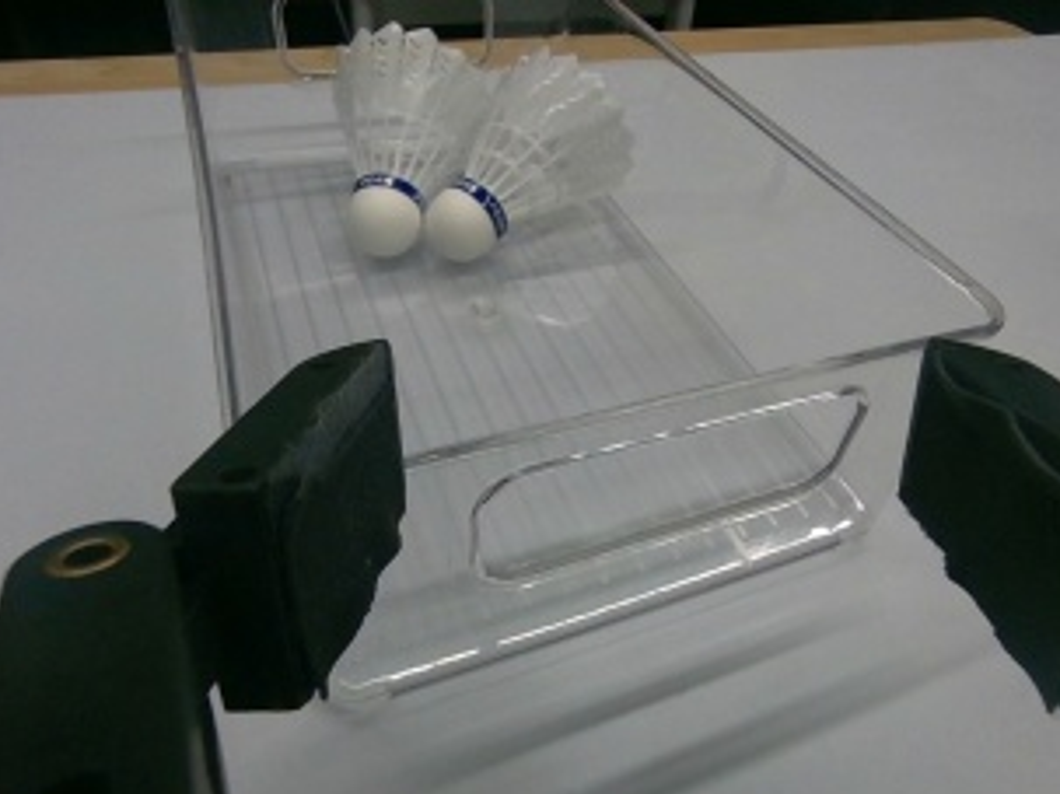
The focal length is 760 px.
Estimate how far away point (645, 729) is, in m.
0.169
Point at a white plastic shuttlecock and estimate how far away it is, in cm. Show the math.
Location: (407, 85)
Edge pixels: (350, 145), (475, 131)
Size in the image = √((475 - 350)² + (145 - 131)²) = 126 px
Real size ≈ 4.6 cm
Depth = focal length · real size / size in the image = 760 · 4.6 / 126 = 27.7 cm
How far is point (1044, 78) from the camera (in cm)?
53.6
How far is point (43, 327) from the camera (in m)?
0.239
